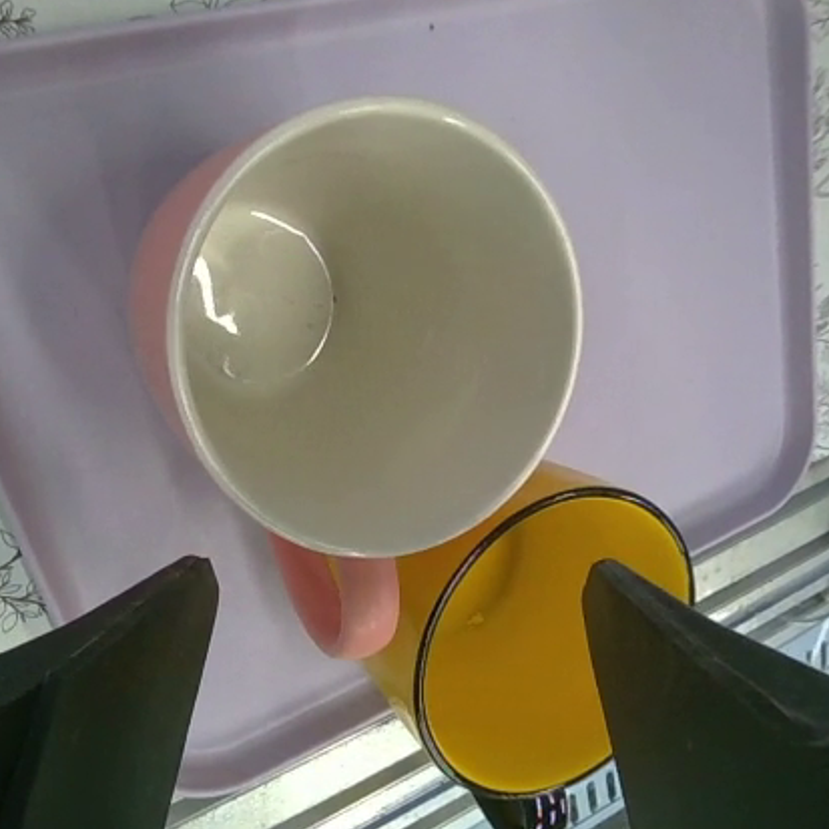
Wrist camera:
| fingertip-to-yellow cup near 544,629 distance (millimetres) | 126 |
| TCP approach offset of the lavender tray near 715,185 (millimetres) | 193 |
| lateral correction for the lavender tray near 715,185 | right |
